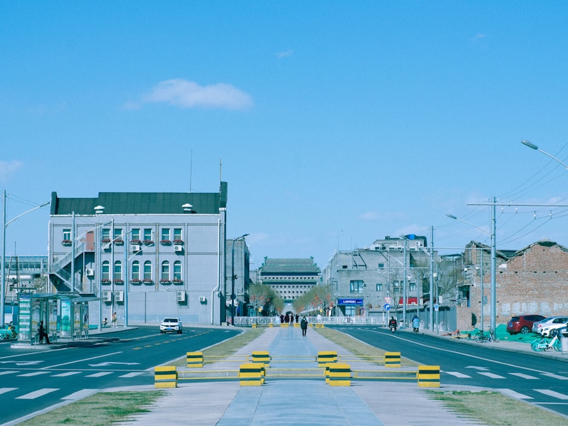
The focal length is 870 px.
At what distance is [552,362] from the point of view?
36202 mm

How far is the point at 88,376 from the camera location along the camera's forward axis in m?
25.9

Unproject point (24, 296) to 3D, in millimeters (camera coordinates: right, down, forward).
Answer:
(-13213, 4264, 44228)

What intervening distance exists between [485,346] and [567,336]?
10525mm

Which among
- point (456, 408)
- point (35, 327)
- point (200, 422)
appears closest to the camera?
point (200, 422)

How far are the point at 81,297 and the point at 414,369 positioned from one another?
3026 cm

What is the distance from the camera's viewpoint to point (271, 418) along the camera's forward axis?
13.6m

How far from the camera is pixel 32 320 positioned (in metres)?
44.8

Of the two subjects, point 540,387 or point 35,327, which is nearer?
point 540,387

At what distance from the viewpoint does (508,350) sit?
154ft

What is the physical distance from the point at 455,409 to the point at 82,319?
43.9 metres

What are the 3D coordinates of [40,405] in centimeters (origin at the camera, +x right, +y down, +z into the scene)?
(-496, 392, 1774)

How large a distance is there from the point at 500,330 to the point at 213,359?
157 ft

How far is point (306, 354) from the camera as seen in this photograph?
35.6 meters

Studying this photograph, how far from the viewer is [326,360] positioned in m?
27.2

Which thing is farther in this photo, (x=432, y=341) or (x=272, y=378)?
(x=432, y=341)

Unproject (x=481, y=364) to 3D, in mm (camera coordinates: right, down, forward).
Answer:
(7577, 5812, 33145)

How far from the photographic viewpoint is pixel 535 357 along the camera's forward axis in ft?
132

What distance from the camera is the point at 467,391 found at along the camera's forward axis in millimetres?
20177

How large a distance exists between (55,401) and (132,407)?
2.88 meters

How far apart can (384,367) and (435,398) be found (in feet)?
31.5

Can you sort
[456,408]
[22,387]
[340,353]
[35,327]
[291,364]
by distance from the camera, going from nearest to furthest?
[456,408]
[22,387]
[291,364]
[340,353]
[35,327]

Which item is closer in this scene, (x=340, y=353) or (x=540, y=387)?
(x=540, y=387)
